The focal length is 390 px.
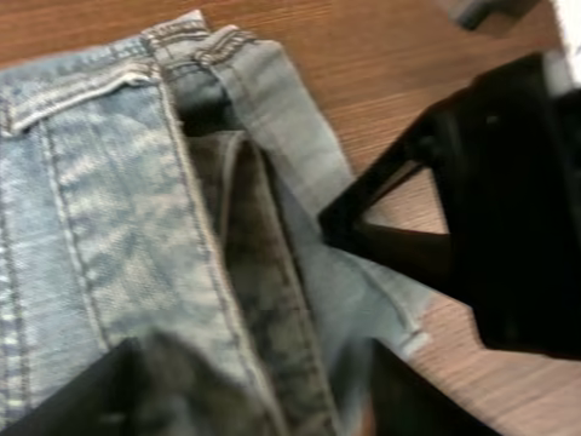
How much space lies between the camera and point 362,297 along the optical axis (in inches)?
7.34

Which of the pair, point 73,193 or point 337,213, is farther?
point 337,213

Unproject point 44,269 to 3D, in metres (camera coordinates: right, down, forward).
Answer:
(-0.072, 0.015, 0.109)

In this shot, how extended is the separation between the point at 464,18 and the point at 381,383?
0.356 ft

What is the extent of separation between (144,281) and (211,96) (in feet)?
0.311

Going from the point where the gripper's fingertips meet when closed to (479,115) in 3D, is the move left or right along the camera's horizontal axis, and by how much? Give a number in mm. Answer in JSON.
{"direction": "right", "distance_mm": 52}

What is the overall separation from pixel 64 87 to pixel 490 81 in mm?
116

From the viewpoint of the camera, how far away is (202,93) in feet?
0.548

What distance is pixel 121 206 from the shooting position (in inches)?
4.27

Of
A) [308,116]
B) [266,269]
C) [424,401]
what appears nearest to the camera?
[424,401]

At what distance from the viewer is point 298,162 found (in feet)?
0.614

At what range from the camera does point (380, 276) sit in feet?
0.622

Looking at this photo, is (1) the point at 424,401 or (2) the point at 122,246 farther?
(2) the point at 122,246

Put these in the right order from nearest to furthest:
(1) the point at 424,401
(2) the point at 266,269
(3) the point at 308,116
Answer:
1. (1) the point at 424,401
2. (2) the point at 266,269
3. (3) the point at 308,116

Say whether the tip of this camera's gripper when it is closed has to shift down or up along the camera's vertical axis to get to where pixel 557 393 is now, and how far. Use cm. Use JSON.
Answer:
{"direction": "down", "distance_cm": 5.2}

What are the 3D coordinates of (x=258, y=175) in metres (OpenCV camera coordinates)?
(-0.014, -0.019, 0.170)

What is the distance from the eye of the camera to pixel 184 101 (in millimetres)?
166

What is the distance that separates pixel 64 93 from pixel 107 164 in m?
0.027

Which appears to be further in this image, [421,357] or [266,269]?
[421,357]

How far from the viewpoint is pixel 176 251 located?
105mm

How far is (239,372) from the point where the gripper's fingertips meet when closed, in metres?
0.007

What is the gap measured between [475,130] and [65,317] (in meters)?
0.117

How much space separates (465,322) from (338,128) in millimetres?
116

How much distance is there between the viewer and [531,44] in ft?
0.860

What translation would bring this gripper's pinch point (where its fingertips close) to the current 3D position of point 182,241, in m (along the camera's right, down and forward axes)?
(-0.020, -0.028, 0.011)

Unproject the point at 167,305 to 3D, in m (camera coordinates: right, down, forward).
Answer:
(-0.033, 0.024, 0.103)

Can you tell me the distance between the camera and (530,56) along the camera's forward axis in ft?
0.295
